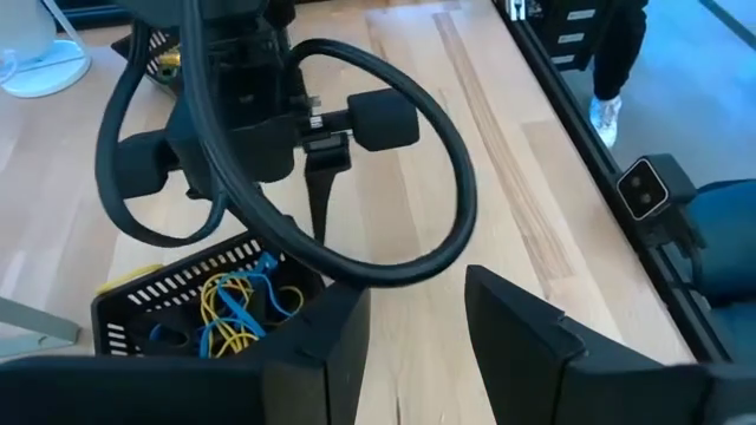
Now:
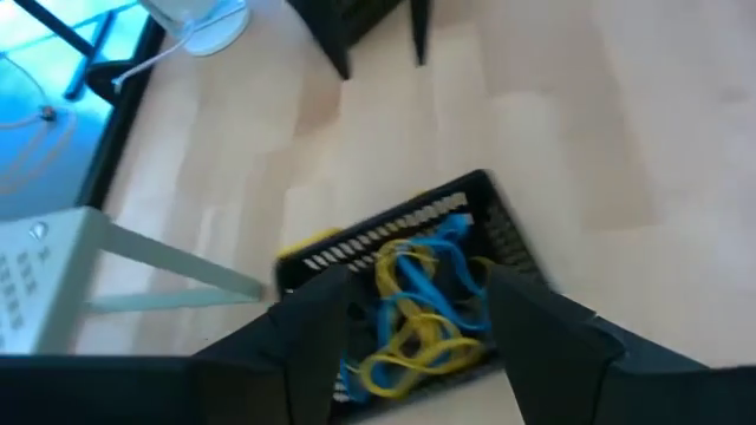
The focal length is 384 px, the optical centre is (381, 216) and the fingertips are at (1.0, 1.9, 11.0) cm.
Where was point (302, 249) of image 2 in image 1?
[125, 284]
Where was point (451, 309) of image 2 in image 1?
[261, 330]
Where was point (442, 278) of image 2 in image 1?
[255, 305]
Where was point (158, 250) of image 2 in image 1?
out of view
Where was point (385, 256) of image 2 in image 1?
[208, 289]
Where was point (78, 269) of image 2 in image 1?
out of view
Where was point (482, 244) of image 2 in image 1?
[293, 276]
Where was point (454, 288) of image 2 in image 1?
[264, 313]
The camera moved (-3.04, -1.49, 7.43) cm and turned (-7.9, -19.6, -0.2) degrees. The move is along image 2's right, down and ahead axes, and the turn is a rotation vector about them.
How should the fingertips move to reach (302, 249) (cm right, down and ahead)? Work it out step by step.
Same point in image 1: (125, 284)
Lens distortion: small
Corrected for the turn = (125, 284) rotated by (7.9, 19.6, 0.2) degrees = (287, 224)
Disparity in y = 224 - 249 = -25 px
Pixels from centre = 224 - 216 = 8 px
Depth = (focal length * move down - pixels from centre * move ahead) / disparity = (384 * (-1.49) - 8 * 7.43) / (-25) = (-572.16 - 59.44) / (-25) = -631.6 / (-25) = 25.3 cm
Right of the camera = (x - centre x) * depth / focal length = (302 - 381) * 25.3 / 384 = -5.2 cm
Down from the camera = (y - centre y) * depth / focal length = (249 - 216) * 25.3 / 384 = 2.2 cm
From the fingertips = (right, down, depth) - fingertips = (-5.2, 2.2, 25.3) - (1.0, 1.9, 11.0) = (-6.2, 0.3, 14.3) cm
If I closed now, would that point be between the fingertips? no
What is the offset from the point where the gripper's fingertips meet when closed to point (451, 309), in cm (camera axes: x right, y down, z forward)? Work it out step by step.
Same point in image 1: (261, 330)
Lens distortion: small
Corrected for the turn = (261, 330) rotated by (7.9, 19.6, 0.2) degrees = (397, 270)
Disparity in x = 397 - 451 = -54 px
Pixels from centre = 397 - 381 = 16 px
Depth = (focal length * move right - pixels from centre * move ahead) / disparity = (384 * (-3.04) - 16 * 7.43) / (-54) = (-1167.36 - 118.88) / (-54) = -1286.24 / (-54) = 23.8 cm
Right of the camera = (x - centre x) * depth / focal length = (451 - 381) * 23.8 / 384 = 4.3 cm
Down from the camera = (y - centre y) * depth / focal length = (309 - 216) * 23.8 / 384 = 5.8 cm
From the fingertips = (right, down, depth) - fingertips = (4.3, 5.8, 23.8) - (1.0, 1.9, 11.0) = (3.3, 3.9, 12.8) cm
If I closed now, would that point be between the fingertips? no
